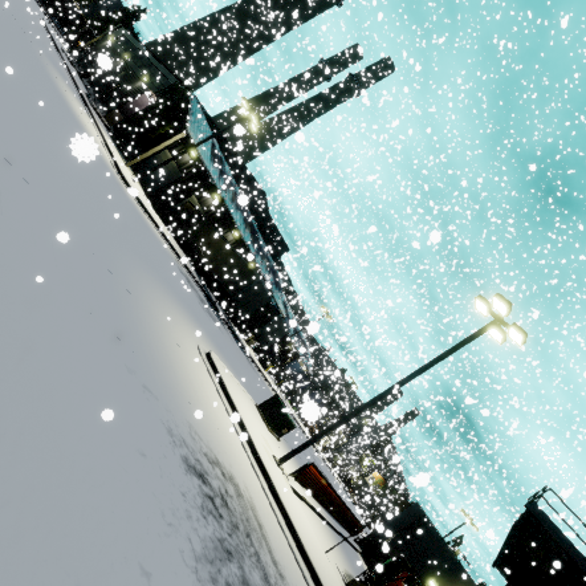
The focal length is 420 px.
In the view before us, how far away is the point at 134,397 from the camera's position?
21.8 ft

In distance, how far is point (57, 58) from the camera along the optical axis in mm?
38758

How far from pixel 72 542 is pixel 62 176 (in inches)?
425

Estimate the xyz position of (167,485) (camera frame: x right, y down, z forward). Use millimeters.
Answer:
(-1745, 2711, 5692)

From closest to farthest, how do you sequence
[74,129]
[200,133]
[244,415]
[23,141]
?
[23,141] < [244,415] < [74,129] < [200,133]

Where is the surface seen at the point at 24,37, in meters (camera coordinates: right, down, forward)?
(-13.66, -12.77, 24.11)

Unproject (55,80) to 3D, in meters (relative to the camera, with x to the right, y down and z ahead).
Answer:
(-13.13, -11.51, 25.78)

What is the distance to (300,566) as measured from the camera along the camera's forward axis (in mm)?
9585

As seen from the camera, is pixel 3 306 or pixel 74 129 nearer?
pixel 3 306

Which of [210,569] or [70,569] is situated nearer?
[70,569]

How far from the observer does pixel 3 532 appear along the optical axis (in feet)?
9.20

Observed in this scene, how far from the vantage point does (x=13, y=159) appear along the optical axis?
8.66 m

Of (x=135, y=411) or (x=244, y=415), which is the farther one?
(x=244, y=415)

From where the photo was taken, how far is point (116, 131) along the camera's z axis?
38223 millimetres

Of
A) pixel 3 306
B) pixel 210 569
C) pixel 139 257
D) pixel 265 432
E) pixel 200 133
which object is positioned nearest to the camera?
pixel 3 306

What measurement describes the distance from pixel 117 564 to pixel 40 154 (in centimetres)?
1042

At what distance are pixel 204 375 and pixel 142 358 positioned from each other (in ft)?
17.4

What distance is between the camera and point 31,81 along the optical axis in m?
17.0

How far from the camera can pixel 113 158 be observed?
2680cm

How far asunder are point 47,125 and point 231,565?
46.9 ft

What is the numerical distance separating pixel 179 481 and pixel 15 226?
14.7 feet

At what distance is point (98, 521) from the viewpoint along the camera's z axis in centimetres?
380

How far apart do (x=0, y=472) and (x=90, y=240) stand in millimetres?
8117
